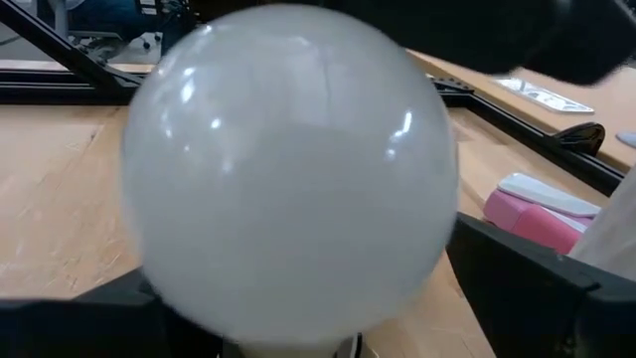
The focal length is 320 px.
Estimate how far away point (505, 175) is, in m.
0.317
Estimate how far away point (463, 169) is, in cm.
31.9
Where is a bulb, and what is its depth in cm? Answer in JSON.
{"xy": [290, 168], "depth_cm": 5.2}
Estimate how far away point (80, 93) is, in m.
0.361
